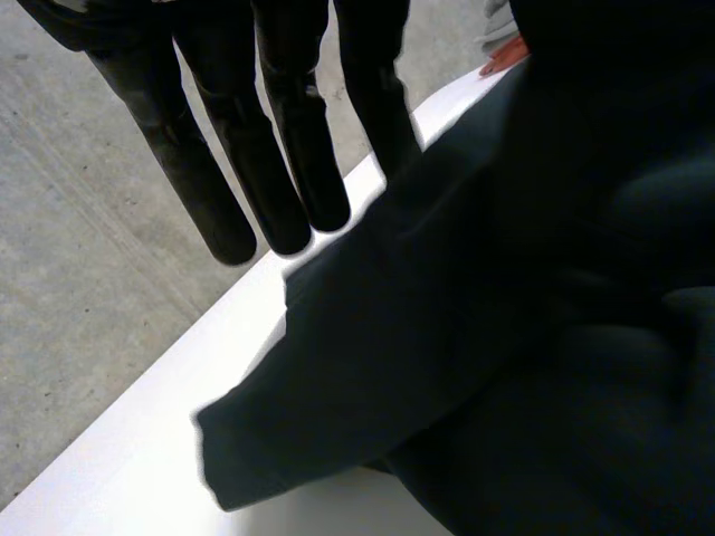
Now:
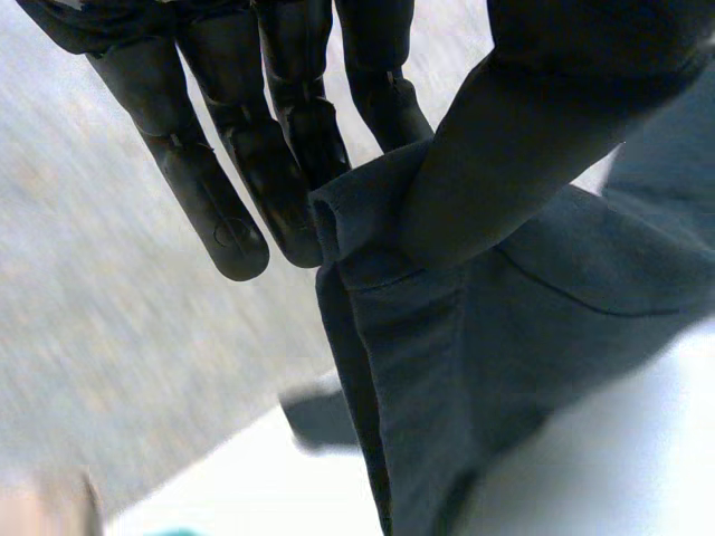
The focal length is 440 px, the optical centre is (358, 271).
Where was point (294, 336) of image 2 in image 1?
[102, 304]
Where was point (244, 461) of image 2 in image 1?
[53, 487]
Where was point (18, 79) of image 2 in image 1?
out of view
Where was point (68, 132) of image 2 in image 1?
out of view
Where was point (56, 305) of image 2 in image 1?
out of view
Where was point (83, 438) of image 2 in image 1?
out of view
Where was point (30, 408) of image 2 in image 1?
out of view
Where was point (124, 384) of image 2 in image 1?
out of view
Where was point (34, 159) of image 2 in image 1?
out of view
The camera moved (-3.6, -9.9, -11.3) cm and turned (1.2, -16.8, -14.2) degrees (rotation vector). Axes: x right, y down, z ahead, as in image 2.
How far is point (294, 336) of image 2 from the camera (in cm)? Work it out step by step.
Match in image 1: (102, 304)
Lens distortion: small
With the camera's turn undone = (102, 304) rotated by (-1.2, 16.8, 14.2) degrees = (251, 267)
Parallax in y = 267 - 336 = -69 px
Pixels from centre = 267 - 271 = -4 px
Depth = (focal length · move down - pixels from centre · move ahead) / parallax = (440 · (-9.9) - (-4) · (-11.3)) / (-69) = (-4356 - 45.2) / (-69) = -4401.2 / (-69) = 63.8 cm
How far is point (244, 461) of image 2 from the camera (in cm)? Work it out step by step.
Match in image 1: (53, 487)
Lens distortion: small
With the camera's turn undone = (53, 487) rotated by (-1.2, 16.8, 14.2) degrees = (177, 410)
Parallax in x = 177 - 244 = -67 px
Pixels from centre = 177 - 358 = -181 px
Depth = (focal length · move right - pixels from centre · move ahead) / parallax = (440 · (-3.6) - (-181) · (-11.3)) / (-67) = (-1584 - 2045.3) / (-67) = -3629.3 / (-67) = 54.2 cm
